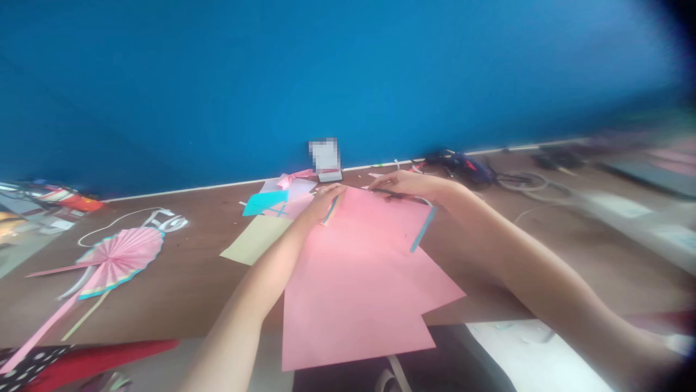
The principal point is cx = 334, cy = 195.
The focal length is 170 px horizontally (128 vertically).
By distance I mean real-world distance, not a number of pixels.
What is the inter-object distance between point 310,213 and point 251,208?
215 millimetres

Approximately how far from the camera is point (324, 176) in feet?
1.732

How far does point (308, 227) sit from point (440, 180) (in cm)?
28.9

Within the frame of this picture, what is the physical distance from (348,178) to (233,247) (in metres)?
0.389

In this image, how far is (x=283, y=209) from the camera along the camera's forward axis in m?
0.477

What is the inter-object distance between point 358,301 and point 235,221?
39.1 cm

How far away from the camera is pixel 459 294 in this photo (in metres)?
0.272

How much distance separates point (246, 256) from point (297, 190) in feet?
0.867

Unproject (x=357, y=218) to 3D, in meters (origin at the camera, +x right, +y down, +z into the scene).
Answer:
(0.055, 0.071, 0.400)

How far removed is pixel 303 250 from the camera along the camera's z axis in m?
0.365

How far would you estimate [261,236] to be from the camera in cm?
41.7

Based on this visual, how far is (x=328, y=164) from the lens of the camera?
524 mm

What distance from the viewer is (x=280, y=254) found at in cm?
31.6

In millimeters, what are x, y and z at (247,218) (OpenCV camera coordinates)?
(-238, 83, 472)

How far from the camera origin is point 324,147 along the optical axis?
512 millimetres

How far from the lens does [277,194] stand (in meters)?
0.532

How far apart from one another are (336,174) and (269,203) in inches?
9.00

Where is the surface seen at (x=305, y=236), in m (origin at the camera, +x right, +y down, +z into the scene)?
(-0.064, 0.122, 0.388)
